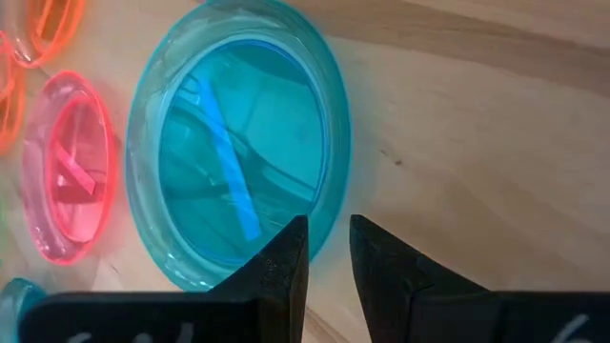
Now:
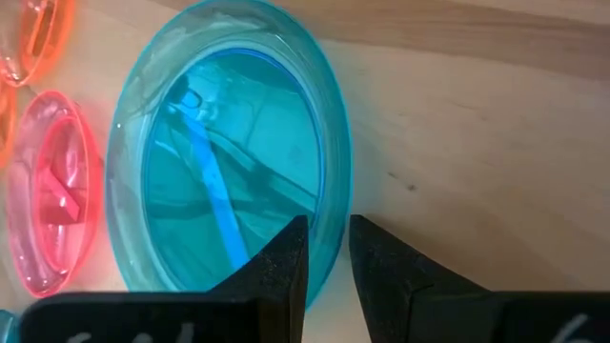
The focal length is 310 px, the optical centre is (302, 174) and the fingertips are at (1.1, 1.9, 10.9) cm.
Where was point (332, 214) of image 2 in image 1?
[332, 185]
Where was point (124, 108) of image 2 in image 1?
[145, 87]
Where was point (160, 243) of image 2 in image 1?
[177, 215]
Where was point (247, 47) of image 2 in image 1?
[261, 39]
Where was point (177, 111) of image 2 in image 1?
[194, 94]
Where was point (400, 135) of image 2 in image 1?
[392, 120]
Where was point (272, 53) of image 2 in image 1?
[283, 46]
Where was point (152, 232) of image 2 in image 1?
[168, 203]
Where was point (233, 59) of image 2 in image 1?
[247, 49]
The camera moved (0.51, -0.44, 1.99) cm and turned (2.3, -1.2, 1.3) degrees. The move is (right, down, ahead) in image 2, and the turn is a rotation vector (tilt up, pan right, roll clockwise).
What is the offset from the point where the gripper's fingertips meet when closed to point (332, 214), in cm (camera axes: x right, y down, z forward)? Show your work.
In image 1: (332, 185)
Lens distortion: small, but the point shifts too little to triangulate reliably
Depth ≈ 11.4 cm
Right of the camera = (x - centre x) × depth / focal length = (332 - 302) × 11.4 / 310 = 1.1 cm
Down from the camera = (y - centre y) × depth / focal length = (214 - 174) × 11.4 / 310 = 1.5 cm
From the fingertips = (right, down, depth) - fingertips = (1.1, 1.5, 11.4) - (1.1, 1.9, 10.9) = (0.0, -0.4, 0.5) cm
Is that point where the fingertips would close? maybe
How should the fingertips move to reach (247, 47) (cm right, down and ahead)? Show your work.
In image 1: (261, 39)
Lens distortion: small
Corrected for the turn = (261, 39) rotated by (-2.3, 1.2, -1.3) degrees = (265, 55)
Parallax in x = 265 - 247 = 18 px
Pixels from centre = 265 - 302 = -37 px
Depth = (focal length × move right - pixels from centre × move ahead) / parallax = (310 × 0.51 - (-37) × 1.99) / 18 = (158.1 - (-73.63)) / 18 = 231.73 / 18 = 12.9 cm
Right of the camera = (x - centre x) × depth / focal length = (247 - 302) × 12.9 / 310 = -2.3 cm
Down from the camera = (y - centre y) × depth / focal length = (47 - 174) × 12.9 / 310 = -5.3 cm
From the fingertips = (right, down, depth) - fingertips = (-2.3, -5.3, 12.9) - (1.1, 1.9, 10.9) = (-3.4, -7.2, 2.0) cm
Is that point where the fingertips would close? no
